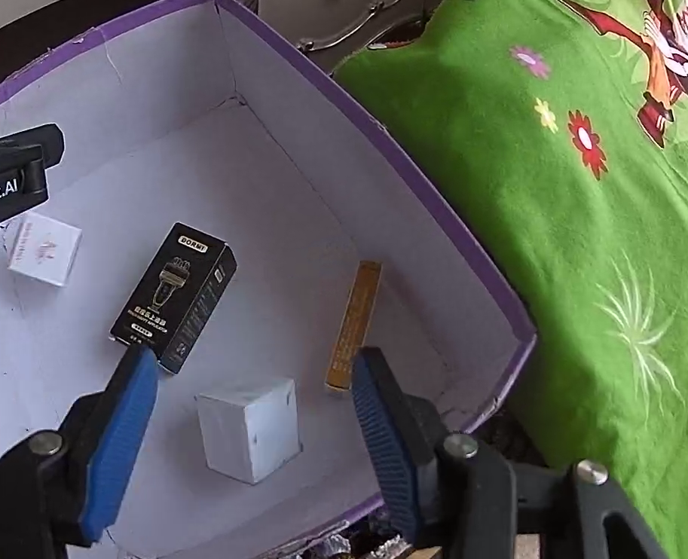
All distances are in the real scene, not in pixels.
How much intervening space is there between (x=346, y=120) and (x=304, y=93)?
0.132ft

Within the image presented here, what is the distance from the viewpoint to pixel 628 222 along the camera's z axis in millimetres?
202

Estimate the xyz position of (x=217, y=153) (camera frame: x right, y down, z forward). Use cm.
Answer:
(-9.7, -9.8, 34.2)

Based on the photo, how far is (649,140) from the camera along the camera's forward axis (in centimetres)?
23.2

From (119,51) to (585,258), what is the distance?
313mm

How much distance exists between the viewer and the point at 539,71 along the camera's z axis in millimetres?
205

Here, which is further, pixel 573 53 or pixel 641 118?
pixel 641 118

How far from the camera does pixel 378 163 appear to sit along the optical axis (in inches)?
8.96

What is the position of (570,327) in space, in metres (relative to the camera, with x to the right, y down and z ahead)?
(0.091, 0.020, 0.169)

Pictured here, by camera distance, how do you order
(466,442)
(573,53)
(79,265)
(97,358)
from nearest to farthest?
(466,442), (573,53), (97,358), (79,265)

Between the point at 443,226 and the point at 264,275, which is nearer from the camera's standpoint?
the point at 443,226

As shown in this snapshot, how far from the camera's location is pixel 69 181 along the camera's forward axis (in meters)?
0.321

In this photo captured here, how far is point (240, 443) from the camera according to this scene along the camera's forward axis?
21.6 centimetres

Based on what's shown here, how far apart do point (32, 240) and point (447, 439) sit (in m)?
0.299

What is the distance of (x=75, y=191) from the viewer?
322 millimetres

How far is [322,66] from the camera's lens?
477 millimetres

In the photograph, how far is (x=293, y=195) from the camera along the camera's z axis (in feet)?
1.083

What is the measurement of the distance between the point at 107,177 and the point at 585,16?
0.374 m

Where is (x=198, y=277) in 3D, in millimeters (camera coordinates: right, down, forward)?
(-84, -1, 262)

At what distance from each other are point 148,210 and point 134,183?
2.9cm

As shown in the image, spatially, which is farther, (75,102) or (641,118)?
(75,102)

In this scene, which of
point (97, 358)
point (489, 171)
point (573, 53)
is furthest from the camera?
point (97, 358)

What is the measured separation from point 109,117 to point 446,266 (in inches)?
10.58
